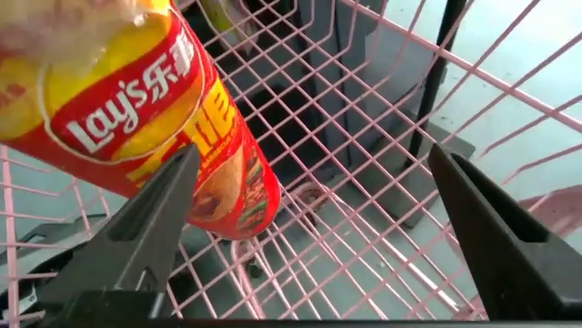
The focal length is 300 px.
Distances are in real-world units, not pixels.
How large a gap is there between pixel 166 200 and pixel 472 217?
95mm

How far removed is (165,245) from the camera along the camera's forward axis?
0.291 feet

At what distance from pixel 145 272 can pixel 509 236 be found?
9.5 centimetres

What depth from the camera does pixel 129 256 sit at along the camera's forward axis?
0.07 m

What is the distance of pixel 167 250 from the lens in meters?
0.09

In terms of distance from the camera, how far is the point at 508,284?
3.02 inches

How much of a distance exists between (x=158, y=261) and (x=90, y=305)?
0.03m

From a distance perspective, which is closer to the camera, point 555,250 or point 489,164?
point 555,250

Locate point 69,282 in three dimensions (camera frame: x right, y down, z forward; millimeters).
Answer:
(-48, 26, 63)

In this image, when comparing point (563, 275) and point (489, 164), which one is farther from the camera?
point (489, 164)

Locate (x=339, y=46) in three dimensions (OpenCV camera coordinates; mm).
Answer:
(87, -203, 518)

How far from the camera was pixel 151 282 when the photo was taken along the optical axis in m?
0.08

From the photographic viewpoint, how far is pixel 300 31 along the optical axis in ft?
1.49

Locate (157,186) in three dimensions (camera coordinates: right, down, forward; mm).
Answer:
(-43, 8, 96)

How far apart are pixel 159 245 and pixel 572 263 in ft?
0.34

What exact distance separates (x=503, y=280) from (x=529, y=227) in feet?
0.05

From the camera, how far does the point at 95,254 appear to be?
0.07 m

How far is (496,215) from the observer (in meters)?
0.08

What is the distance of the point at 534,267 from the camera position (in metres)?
0.07
